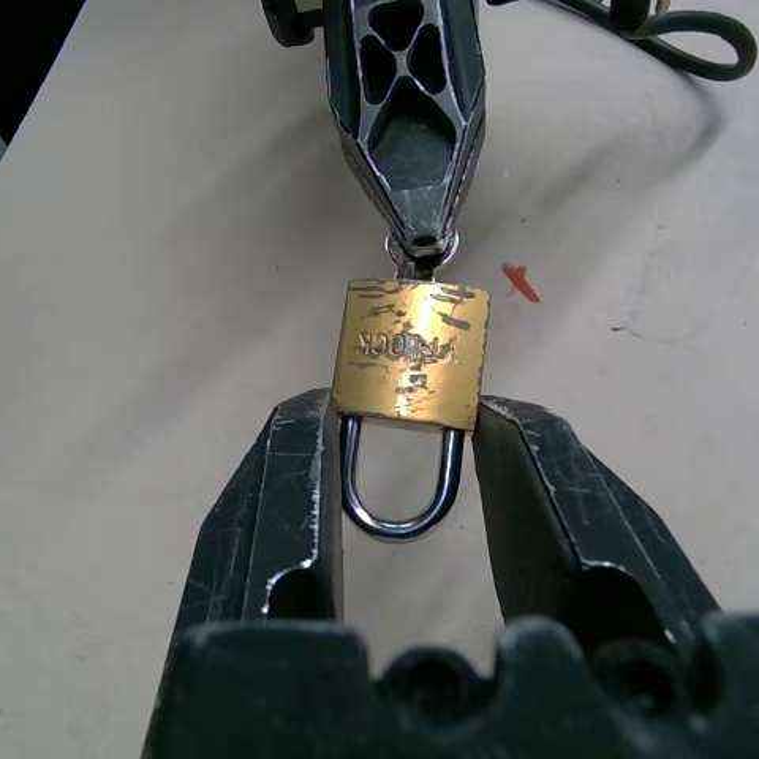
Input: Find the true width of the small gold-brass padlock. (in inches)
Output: 1.0
